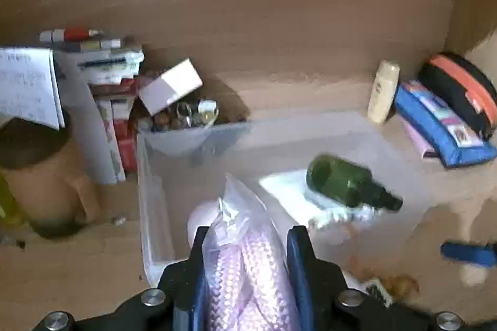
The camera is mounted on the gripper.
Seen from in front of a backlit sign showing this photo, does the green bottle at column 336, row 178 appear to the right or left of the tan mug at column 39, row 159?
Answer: right
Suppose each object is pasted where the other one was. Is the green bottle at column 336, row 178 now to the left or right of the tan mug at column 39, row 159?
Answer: left
